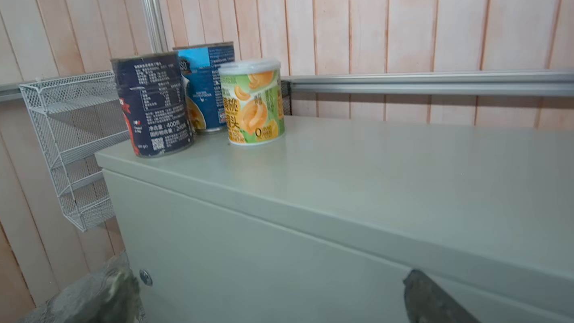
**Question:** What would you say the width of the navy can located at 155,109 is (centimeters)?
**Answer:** I'd put it at 7.0 cm.

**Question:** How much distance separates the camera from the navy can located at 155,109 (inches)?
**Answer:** I'd estimate 11.8 in.

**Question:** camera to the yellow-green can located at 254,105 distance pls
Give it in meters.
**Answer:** 0.308 m from the camera.

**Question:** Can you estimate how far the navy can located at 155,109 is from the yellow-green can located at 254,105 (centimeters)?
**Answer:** Straight line: 10.9 cm.

